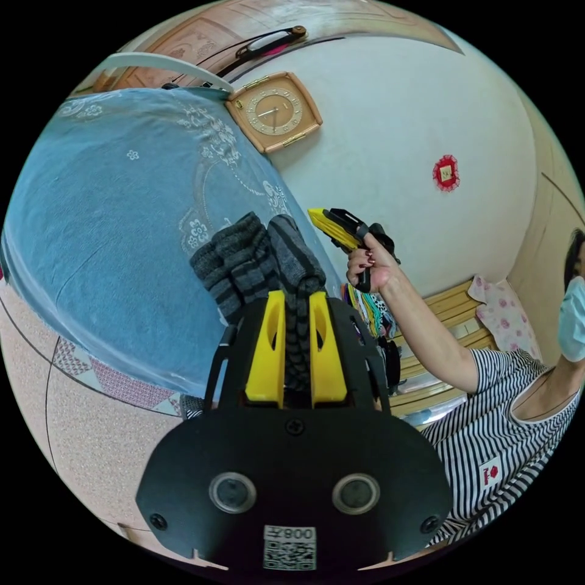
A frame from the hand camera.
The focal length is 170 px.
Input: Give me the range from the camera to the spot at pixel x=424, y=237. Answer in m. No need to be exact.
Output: 1.34
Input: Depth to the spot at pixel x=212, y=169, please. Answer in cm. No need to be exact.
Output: 36
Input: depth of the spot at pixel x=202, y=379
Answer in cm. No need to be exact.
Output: 23
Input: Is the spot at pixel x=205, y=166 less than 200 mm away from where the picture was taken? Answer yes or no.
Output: No.
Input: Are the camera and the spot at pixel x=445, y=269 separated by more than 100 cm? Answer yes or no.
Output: Yes.
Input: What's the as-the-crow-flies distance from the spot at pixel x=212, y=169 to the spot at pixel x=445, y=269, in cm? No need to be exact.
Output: 243
